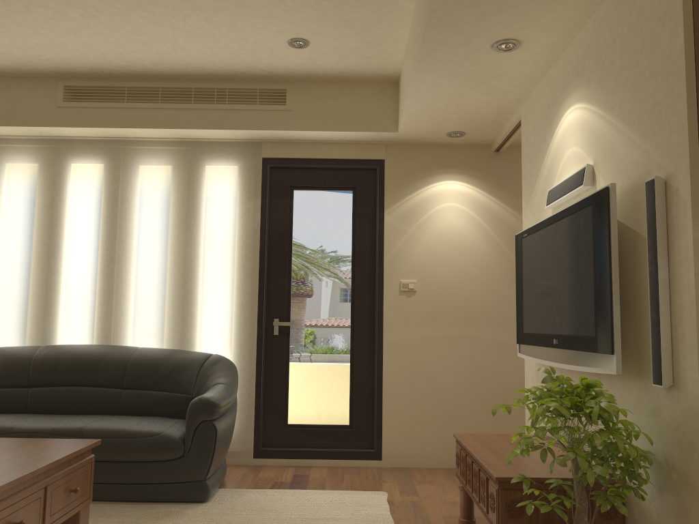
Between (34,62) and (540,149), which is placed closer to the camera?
(540,149)

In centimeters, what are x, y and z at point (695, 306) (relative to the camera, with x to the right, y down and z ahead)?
(115, 15, 201)

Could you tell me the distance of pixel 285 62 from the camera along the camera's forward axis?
441 cm

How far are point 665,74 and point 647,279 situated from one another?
77cm

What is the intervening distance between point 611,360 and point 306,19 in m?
2.69

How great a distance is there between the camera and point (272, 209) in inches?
196

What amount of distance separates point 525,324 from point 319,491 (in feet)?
5.74

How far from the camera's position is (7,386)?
14.3 ft

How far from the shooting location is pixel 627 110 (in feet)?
8.28

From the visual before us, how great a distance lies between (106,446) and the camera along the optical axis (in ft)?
12.2

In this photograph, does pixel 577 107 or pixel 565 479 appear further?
pixel 577 107

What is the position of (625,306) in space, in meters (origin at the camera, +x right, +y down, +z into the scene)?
(1.15, 0.19, 2.51)

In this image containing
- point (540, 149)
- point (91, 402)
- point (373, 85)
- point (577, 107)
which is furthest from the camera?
point (373, 85)

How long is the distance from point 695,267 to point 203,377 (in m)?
3.38

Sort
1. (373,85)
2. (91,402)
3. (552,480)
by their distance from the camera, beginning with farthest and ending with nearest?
(373,85), (91,402), (552,480)

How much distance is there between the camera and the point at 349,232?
4.99 m

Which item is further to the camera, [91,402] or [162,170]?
[162,170]

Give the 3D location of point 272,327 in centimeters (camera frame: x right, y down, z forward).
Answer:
(-62, 52, 487)

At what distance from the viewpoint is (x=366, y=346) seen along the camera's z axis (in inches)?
191

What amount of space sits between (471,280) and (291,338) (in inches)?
60.3

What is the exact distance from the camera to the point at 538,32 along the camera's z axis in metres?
3.08

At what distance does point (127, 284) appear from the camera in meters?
4.87

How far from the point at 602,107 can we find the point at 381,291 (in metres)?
2.48
